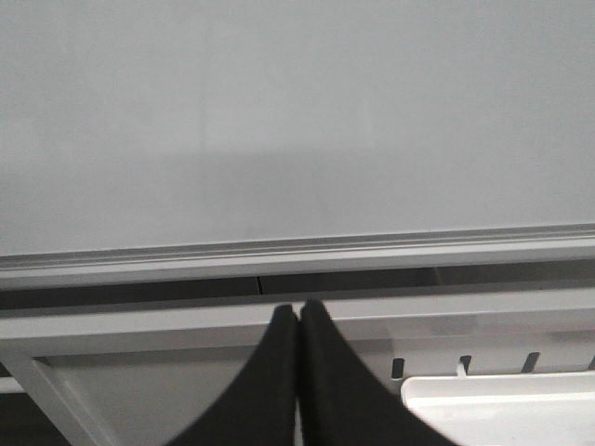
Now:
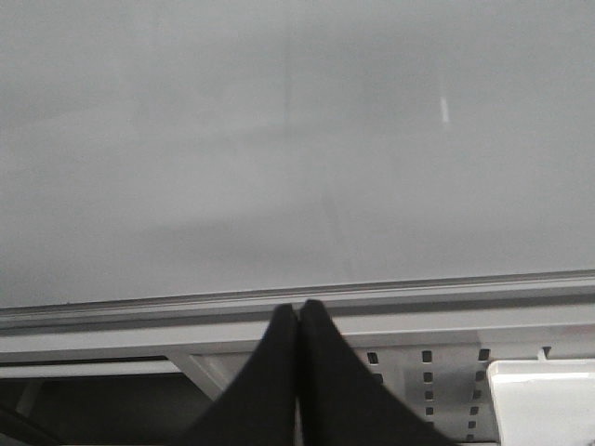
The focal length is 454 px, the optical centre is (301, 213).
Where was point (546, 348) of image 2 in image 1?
[464, 359]
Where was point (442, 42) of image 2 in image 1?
out of view
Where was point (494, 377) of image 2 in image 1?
[410, 400]
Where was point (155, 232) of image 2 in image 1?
out of view
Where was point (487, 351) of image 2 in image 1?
[401, 362]
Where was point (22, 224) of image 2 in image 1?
out of view
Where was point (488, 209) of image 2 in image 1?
[398, 159]
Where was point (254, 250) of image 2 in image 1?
[121, 199]
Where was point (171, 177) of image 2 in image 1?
[11, 74]
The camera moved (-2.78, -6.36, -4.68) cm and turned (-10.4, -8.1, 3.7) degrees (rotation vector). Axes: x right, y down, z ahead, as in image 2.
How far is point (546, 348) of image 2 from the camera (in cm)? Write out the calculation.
In image 1: (464, 359)
Lens distortion: small
Without the rotation = (464, 359) rotated by (10.4, 8.1, -3.7) degrees = (540, 265)
Disparity in y = 265 − 348 = -83 px
Pixels from centre = 265 − 213 = 52 px
Depth = (focal length × move down − pixels from centre × move ahead) / disparity = (454 × (-6.36) − 52 × (-4.68)) / (-83) = (-2887.44 − (-243.36)) / (-83) = -2644.08 / (-83) = 31.9 cm
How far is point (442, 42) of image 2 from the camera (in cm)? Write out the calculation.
In image 1: out of view, so can't triangulate
Estimated depth ≈ 17.9 cm
